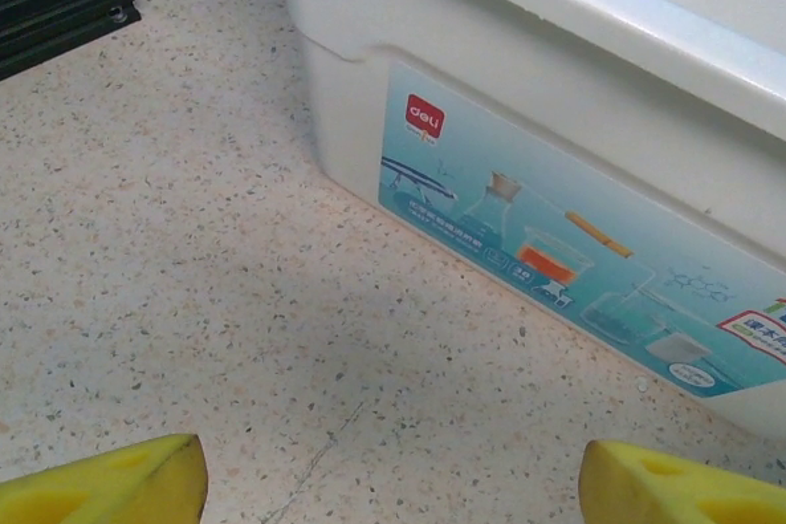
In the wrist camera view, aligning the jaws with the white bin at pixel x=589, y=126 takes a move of 2.3 inches to the right and 1.7 inches up.
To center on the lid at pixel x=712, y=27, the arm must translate right.
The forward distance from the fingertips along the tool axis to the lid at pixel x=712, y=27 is 2.2 inches.
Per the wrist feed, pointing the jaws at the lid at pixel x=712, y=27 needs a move up.
